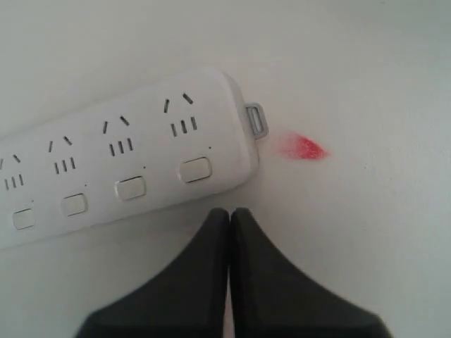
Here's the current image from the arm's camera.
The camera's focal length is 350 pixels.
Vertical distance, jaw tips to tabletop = 3.6 inches
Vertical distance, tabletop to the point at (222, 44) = 0.0 inches
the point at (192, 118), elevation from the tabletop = 1.0 inches
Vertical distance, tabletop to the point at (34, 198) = 0.9 inches
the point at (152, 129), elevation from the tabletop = 1.0 inches
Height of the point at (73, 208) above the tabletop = 1.0 inches
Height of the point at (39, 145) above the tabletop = 0.9 inches
